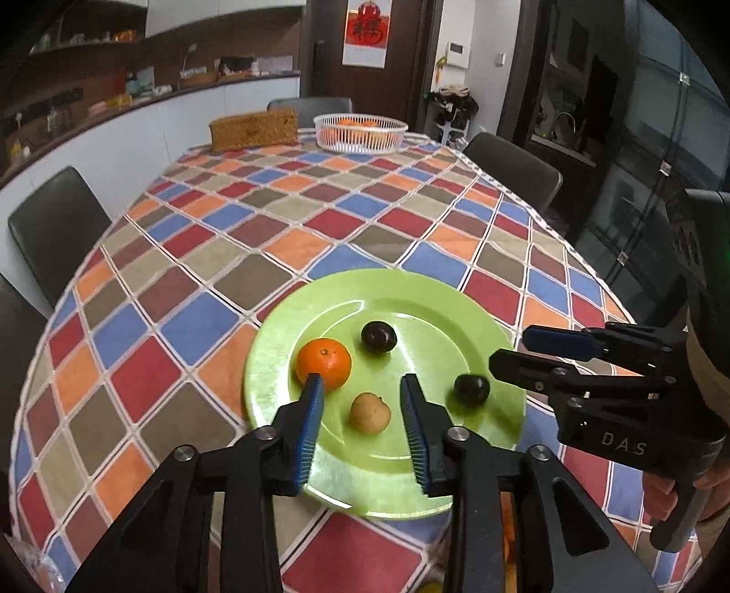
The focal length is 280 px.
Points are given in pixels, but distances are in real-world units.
Q: Judging from the image, how far is the point at column 317, row 151 from the point at column 446, row 481?
A: 74.7cm
Q: Judging from the image, how far is the point at column 296, row 166 from the point at column 151, row 400?
A: 53.6cm
Q: Judging from the image, how far is the point at column 172, row 328 from the point at column 149, row 309?
A: 5.2cm
Q: If I'm looking through this camera, how far away is the point at column 149, row 309?
A: 24.5cm
Q: In this image, is the point at column 545, row 413 over 8cm away from the camera? (Y/N)
A: Y
